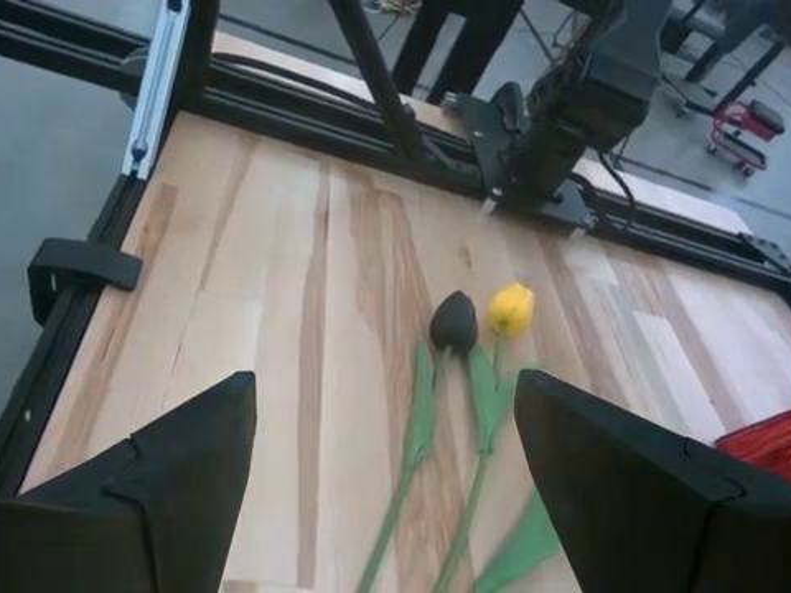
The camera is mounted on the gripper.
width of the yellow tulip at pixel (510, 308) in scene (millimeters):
34
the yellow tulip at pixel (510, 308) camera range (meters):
0.402
